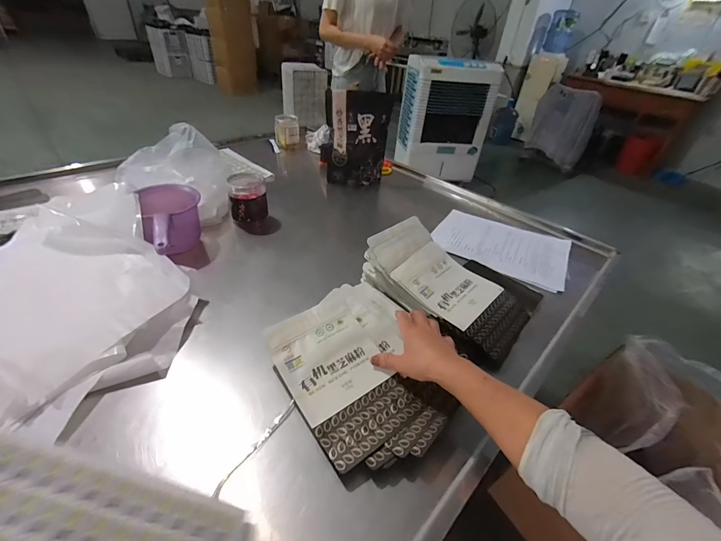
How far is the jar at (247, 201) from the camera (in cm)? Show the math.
Opposite edges: (247, 172), (247, 223)
Real size ~ 11.8 cm
Size in pixels = 223 - 172 = 51 px
Focal length ~ 330 px
Distance from the camera = focal length * real size / size in pixels = 330 * 11.8 / 51 = 76.4 cm
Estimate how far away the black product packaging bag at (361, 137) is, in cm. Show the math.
Opposite edges: (357, 90), (357, 185)
Real size ~ 27.1 cm
Size in pixels = 185 - 90 = 95 px
Distance from the camera = focal length * real size / size in pixels = 330 * 27.1 / 95 = 94.1 cm
